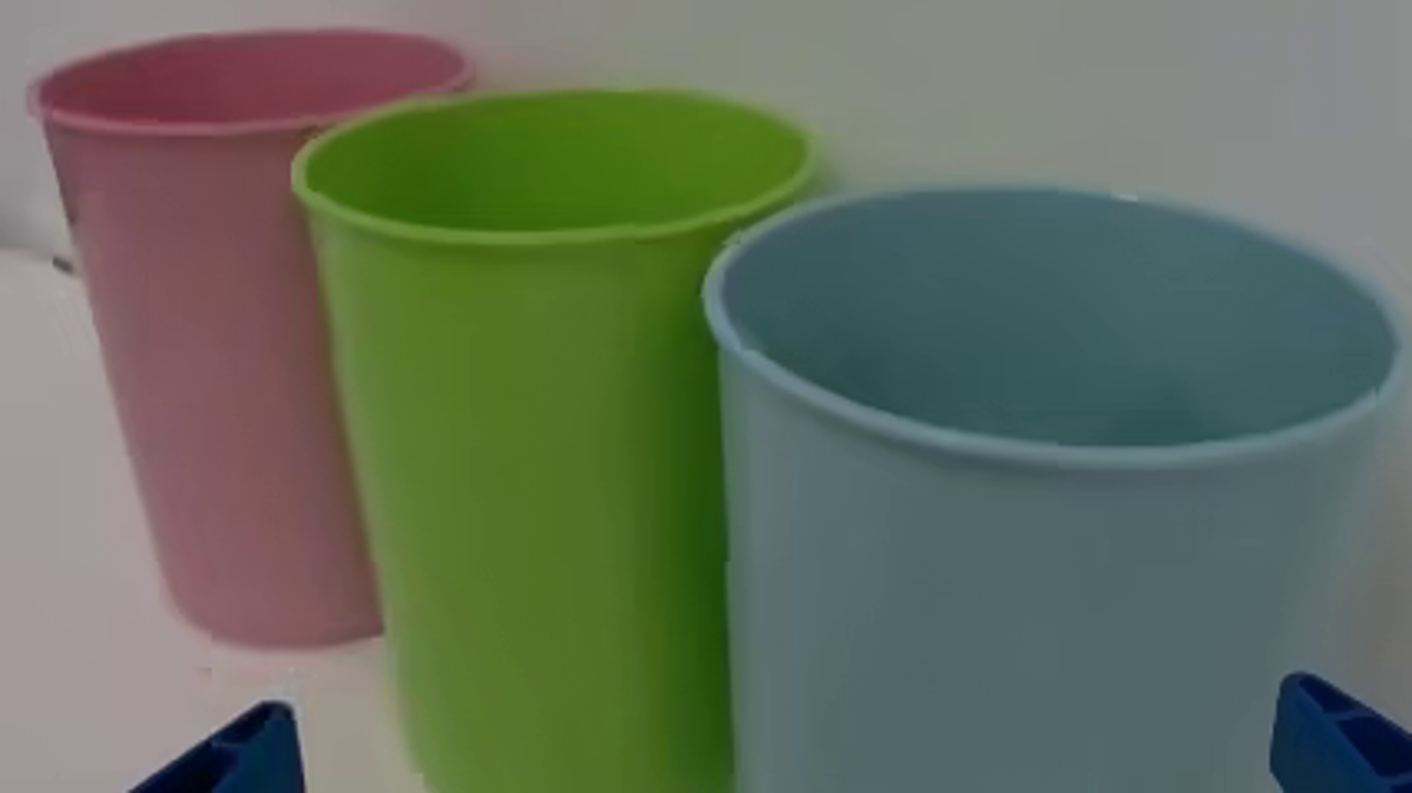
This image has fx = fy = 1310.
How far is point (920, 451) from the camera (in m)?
0.25
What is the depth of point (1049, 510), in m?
0.25
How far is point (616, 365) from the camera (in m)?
0.36
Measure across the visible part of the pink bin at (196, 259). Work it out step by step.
Physical span ~ 26.1 cm
Edges: (249, 34), (249, 642)
Span in the image = 642 - 34 = 608 px
